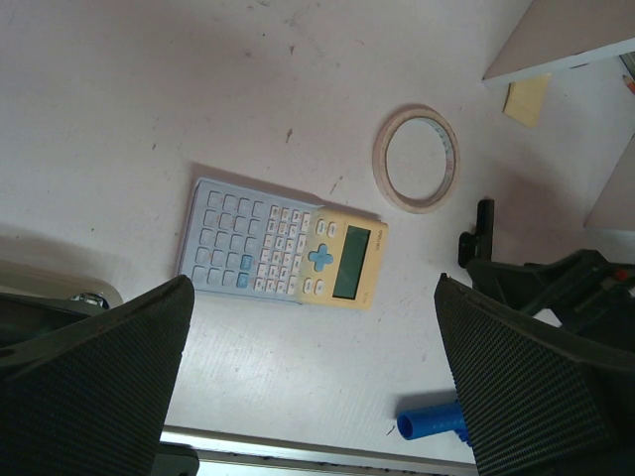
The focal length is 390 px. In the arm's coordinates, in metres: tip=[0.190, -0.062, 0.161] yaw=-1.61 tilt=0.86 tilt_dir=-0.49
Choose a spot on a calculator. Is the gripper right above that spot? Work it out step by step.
Calculator: at (254, 243)
Spot straight below the gripper: (224, 241)
Gap right in the picture ≈ 0.021 m
Gap up in the picture ≈ -0.003 m
Picture right, in the arm's axes = (cos(yaw), sin(yaw)) = (cos(-1.61), sin(-1.61)) = (-0.039, -0.999)
Picture up, in the arm's axes = (-sin(yaw), cos(yaw)) = (0.999, -0.039)
Move = gap right × picture right + gap up × picture up = 0.021 × (-0.039, -0.999) + (-0.003) × (0.999, -0.039) = (-0.004, -0.021) m
New position = tip + move = (0.190, -0.062) + (-0.004, -0.021) = (0.186, -0.083) m
Distance to move = √((-0.004)² + (-0.021)²) = 0.021 m
Lined up (within 0.02 m)? 0.021 ≥ 0.02, so no
